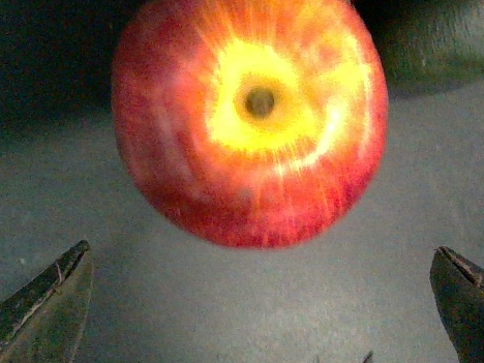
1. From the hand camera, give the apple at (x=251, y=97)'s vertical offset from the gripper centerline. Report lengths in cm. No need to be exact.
4 centimetres up.
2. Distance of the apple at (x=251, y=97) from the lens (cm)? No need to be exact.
~8 centimetres.
